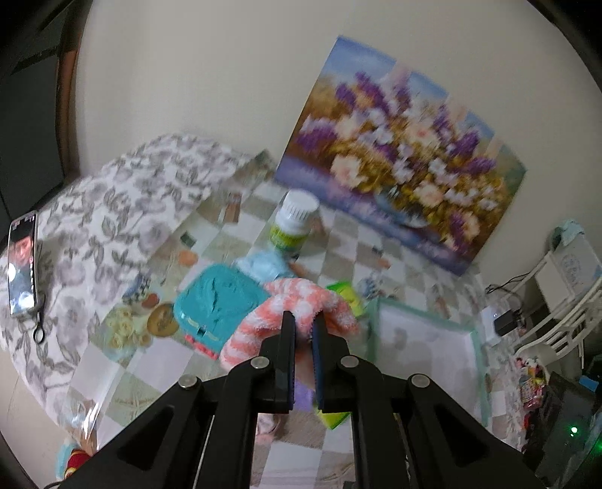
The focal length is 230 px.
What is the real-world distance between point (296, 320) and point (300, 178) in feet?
1.534

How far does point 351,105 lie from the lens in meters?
0.417

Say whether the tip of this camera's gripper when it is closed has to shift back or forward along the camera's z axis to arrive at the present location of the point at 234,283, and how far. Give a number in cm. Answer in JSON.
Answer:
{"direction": "forward", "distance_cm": 9.1}

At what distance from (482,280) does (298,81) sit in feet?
2.666

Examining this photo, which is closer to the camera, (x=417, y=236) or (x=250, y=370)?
(x=250, y=370)

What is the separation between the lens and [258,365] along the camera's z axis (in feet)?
0.249

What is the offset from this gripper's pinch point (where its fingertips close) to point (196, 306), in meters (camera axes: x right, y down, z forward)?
(-0.094, 0.009, 0.062)

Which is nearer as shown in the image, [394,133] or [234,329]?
[234,329]

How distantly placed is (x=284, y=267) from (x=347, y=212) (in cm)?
29.3

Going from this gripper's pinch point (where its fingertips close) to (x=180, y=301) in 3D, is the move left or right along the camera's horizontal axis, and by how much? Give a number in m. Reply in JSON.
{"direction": "left", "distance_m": 0.110}

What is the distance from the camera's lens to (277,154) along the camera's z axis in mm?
584

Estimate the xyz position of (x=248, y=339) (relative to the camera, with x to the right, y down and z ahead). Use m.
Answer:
(-0.029, 0.046, 0.123)

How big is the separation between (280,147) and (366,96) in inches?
10.50

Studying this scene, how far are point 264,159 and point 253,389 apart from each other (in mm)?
589

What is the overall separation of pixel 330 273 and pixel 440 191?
35.2 centimetres

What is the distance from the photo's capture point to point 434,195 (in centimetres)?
48.1

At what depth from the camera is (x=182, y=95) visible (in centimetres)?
51.2

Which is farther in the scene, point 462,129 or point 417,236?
point 417,236

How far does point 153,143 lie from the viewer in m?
0.488

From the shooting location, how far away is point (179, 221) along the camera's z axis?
0.359m

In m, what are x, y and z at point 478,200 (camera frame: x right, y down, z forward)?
(0.463, -0.151, 0.455)

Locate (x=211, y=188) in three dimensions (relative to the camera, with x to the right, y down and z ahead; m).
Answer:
(-0.186, -0.146, 0.444)

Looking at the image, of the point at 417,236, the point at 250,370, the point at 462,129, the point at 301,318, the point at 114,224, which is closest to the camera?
the point at 250,370

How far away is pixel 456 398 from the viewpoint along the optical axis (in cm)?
29.9

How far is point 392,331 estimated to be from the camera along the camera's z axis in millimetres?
359

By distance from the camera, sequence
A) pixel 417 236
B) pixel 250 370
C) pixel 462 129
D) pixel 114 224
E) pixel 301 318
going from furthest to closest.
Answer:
pixel 417 236 > pixel 462 129 > pixel 114 224 > pixel 301 318 > pixel 250 370

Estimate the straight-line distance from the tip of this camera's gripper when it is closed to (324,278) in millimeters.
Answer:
265
